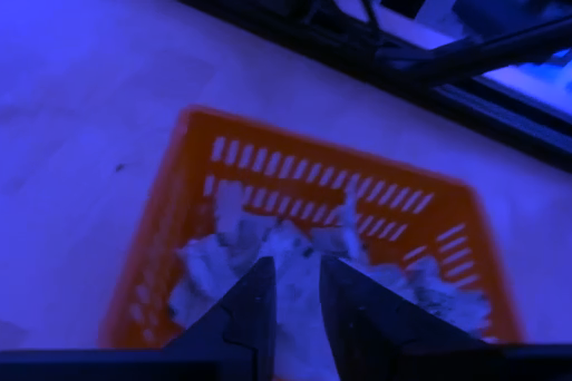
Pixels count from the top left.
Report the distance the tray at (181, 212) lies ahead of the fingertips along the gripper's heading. 0.058 meters
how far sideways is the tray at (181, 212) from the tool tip left: 0.047 meters
